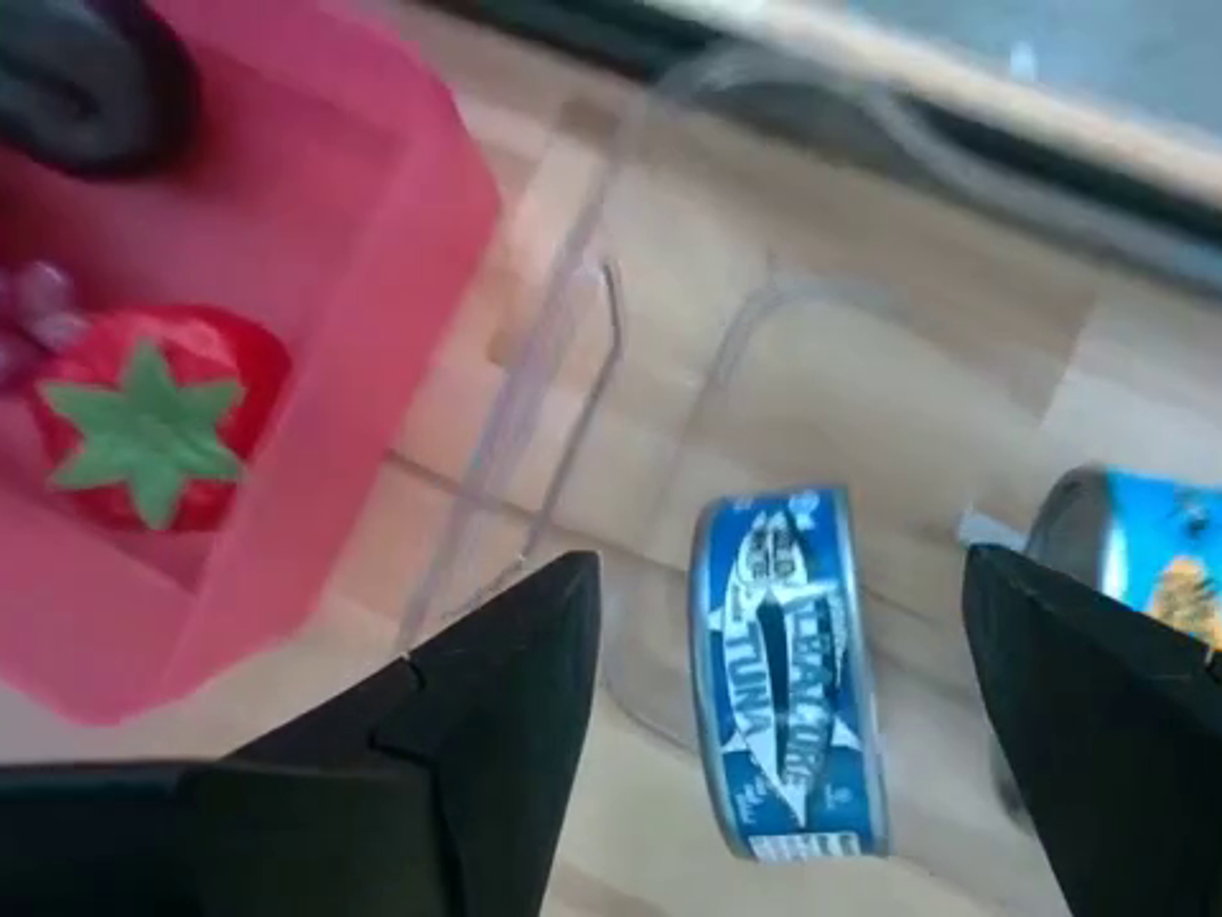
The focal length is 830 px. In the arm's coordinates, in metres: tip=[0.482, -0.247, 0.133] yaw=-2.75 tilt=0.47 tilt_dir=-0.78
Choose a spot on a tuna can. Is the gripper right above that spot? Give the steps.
Tuna can: pixel (780, 648)
Where the gripper would land: (832, 562)
Offset right in the picture ≈ -0.010 m
Offset up in the picture ≈ -0.016 m
Picture right, in the arm's axes = (cos(yaw), sin(yaw)) = (cos(-2.75), sin(-2.75)) = (-0.924, -0.382)
Picture up, in the arm's axes = (-sin(yaw), cos(yaw)) = (0.382, -0.924)
Move = offset right · picture right + offset up · picture up = -0.010 · (-0.924, -0.382) + (-0.016) · (0.382, -0.924) = (0.003, 0.019) m
New position = tip + move = (0.482, -0.247) + (0.003, 0.019) = (0.485, -0.228) m
Length of the move = √(0.003² + 0.019²) = 0.019 m
Lined up (within 0.02 m)? 0.019 < 0.02, so yes
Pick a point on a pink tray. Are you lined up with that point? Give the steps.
Pink tray: pixel (314, 227)
Where the gripper would land: (832, 562)
Offset right in the picture ≈ -0.168 m
Offset up in the picture ≈ 0.100 m
Picture right, in the arm's axes = (cos(yaw), sin(yaw)) = (cos(-2.75), sin(-2.75)) = (-0.924, -0.382)
Picture up, in the arm's axes = (-sin(yaw), cos(yaw)) = (0.382, -0.924)
Move = offset right · picture right + offset up · picture up = -0.168 · (-0.924, -0.382) + 0.100 · (0.382, -0.924) = (0.193, -0.028) m
New position = tip + move = (0.482, -0.247) + (0.193, -0.028) = (0.675, -0.275) m
Length of the move = √(0.193² + (-0.028)²) = 0.195 m
Lined up (within 0.02 m)? 0.195 ≥ 0.02, so no
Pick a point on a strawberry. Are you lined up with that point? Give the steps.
Strawberry: pixel (156, 393)
Where the gripper would land: (832, 562)
Offset right in the picture ≈ -0.171 m
Offset up in the picture ≈ 0.039 m
Picture right, in the arm's axes = (cos(yaw), sin(yaw)) = (cos(-2.75), sin(-2.75)) = (-0.924, -0.382)
Picture up, in the arm's axes = (-sin(yaw), cos(yaw)) = (0.382, -0.924)
Move = offset right · picture right + offset up · picture up = -0.171 · (-0.924, -0.382) + 0.039 · (0.382, -0.924) = (0.173, 0.029) m
New position = tip + move = (0.482, -0.247) + (0.173, 0.029) = (0.655, -0.218) m
Length of the move = √(0.173² + 0.029²) = 0.175 m
Lined up (within 0.02 m)? 0.175 ≥ 0.02, so no
